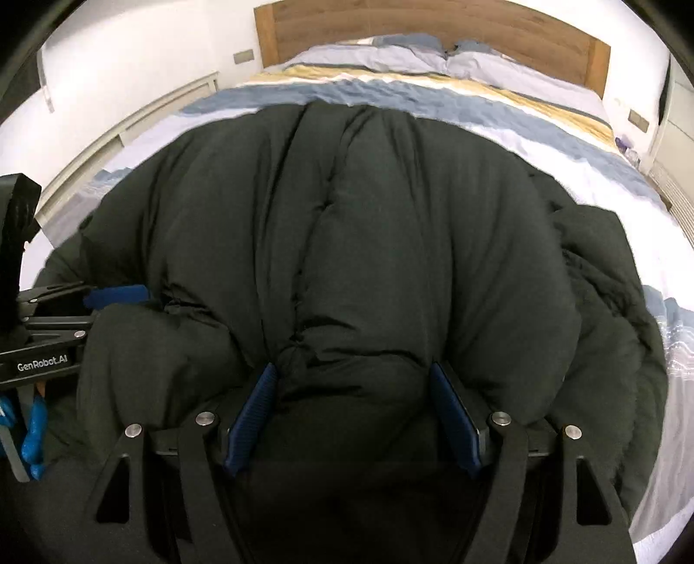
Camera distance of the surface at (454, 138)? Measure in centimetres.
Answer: 12.8 cm
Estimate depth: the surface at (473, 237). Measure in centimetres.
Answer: 11.4 cm
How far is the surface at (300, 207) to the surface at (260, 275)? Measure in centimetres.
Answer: 3.7 cm
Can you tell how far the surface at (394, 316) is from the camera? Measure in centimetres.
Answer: 10.5 cm
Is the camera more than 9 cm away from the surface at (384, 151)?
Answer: yes
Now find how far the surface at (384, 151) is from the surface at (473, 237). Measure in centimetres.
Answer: 5.9 cm
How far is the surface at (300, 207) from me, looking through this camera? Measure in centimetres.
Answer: 12.2 cm
